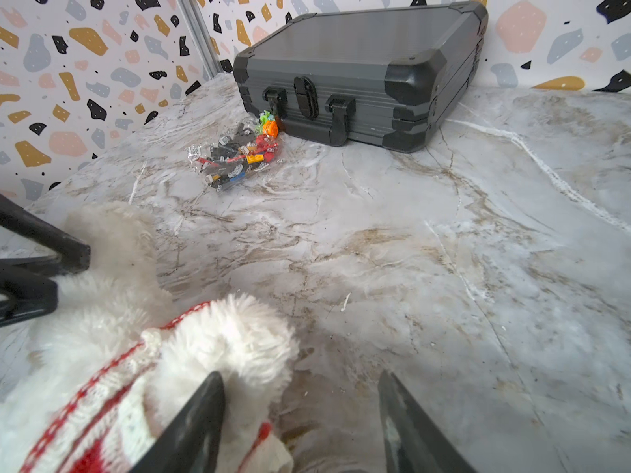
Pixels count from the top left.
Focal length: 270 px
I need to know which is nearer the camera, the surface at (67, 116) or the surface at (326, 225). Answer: The surface at (326, 225) is nearer the lens.
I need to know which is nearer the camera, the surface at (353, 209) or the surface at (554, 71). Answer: The surface at (353, 209) is nearer the lens.
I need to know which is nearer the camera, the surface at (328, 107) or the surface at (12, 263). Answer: The surface at (12, 263) is nearer the lens.
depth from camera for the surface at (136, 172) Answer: About 46.3 cm from the camera.
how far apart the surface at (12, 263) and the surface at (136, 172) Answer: Roughly 39.0 cm in a straight line.
